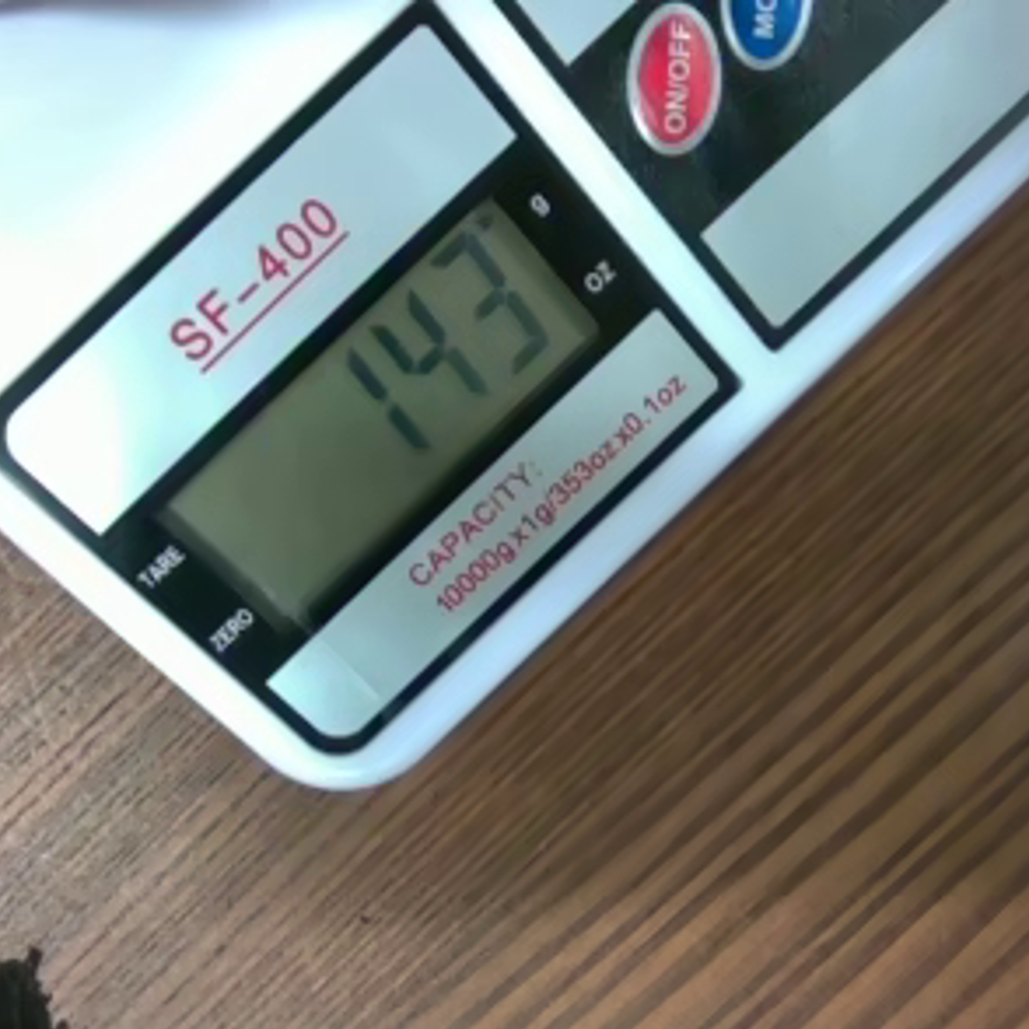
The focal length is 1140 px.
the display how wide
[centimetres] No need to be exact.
Looks like 2 cm.

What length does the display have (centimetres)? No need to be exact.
Around 5 cm long.

